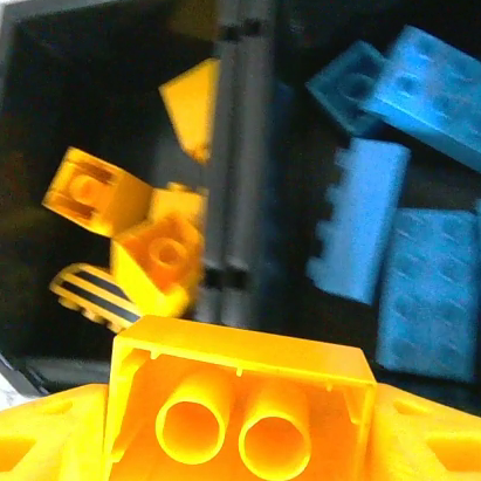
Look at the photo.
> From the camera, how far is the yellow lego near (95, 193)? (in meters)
0.215 meters
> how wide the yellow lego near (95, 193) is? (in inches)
1.3 inches
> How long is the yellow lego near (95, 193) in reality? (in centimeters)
4.7 centimeters
